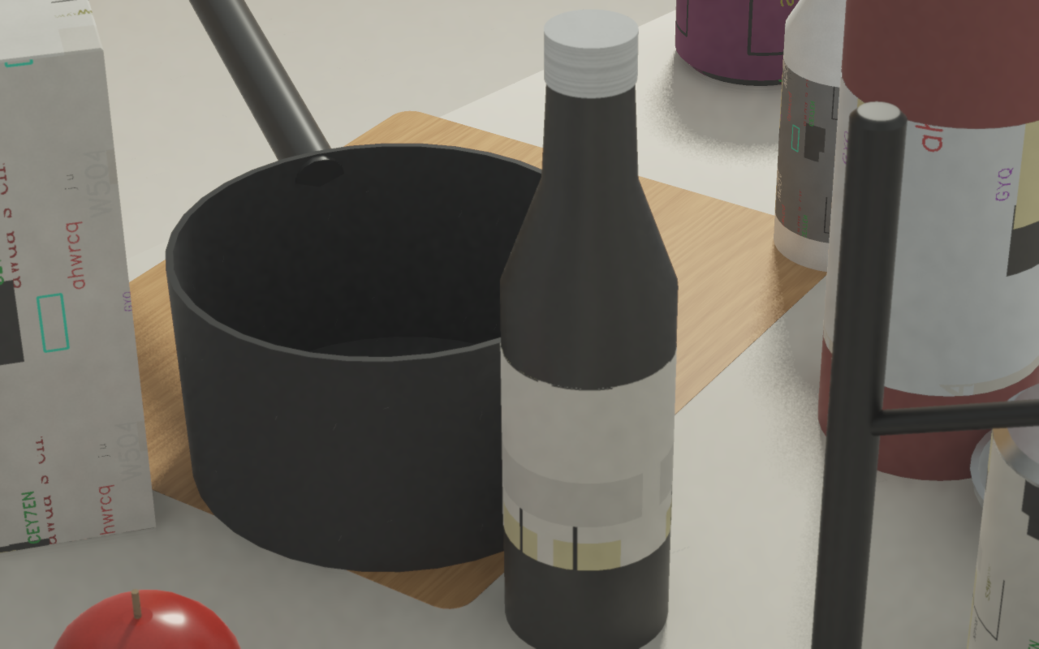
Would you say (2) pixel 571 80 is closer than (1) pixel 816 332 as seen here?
Yes

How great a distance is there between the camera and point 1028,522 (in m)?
0.748

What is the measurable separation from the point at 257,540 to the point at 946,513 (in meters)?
0.265

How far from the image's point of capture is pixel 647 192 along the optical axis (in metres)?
1.131

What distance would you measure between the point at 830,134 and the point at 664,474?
273 mm

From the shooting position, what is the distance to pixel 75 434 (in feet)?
2.854

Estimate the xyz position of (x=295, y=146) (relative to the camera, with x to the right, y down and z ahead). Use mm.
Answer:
(-93, -74, 969)

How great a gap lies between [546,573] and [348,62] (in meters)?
1.950

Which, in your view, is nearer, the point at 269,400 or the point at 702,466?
the point at 269,400

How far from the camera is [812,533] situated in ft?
2.938

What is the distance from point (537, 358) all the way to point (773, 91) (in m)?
0.491

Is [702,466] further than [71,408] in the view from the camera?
Yes

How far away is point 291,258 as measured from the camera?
97.8cm

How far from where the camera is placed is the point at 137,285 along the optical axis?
3.477 feet

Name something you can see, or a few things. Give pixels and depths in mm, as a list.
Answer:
- bottle (588, 363): 767 mm

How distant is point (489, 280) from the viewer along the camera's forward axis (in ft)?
3.241

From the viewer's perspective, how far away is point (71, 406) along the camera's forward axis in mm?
863

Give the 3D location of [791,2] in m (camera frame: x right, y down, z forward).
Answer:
(0.140, -0.166, 1.203)
